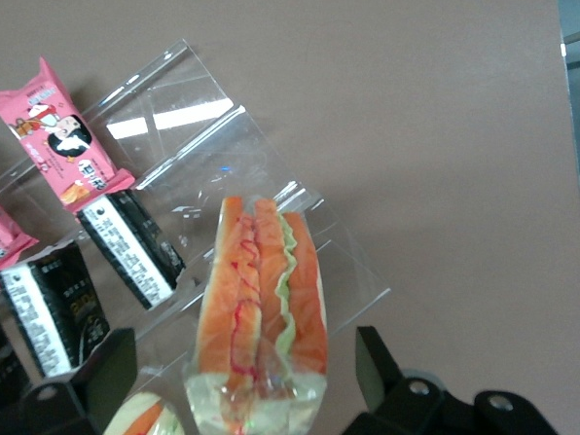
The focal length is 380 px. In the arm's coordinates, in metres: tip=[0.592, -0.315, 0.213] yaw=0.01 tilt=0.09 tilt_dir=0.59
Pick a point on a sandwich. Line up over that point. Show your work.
Sandwich: at (261, 300)
Going straight down, the gripper lands at: (249, 330)
Offset right in the picture ≈ 0.005 m
Offset up in the picture ≈ 0.014 m
Picture right, in the arm's axes = (cos(yaw), sin(yaw)) = (cos(0.01), sin(0.01)) = (1.000, 0.010)
Picture up, in the arm's axes = (-sin(yaw), cos(yaw)) = (-0.010, 1.000)
Move = offset right × picture right + offset up × picture up = 0.005 × (1.000, 0.010) + 0.014 × (-0.010, 1.000) = (0.005, 0.014) m
Target = tip + move = (0.592, -0.315) + (0.005, 0.014) = (0.597, -0.301) m
Length of the move = √(0.005² + 0.014²) = 0.015 m
Lined up before the move (within 0.02 m)? 0.015 < 0.02, so yes
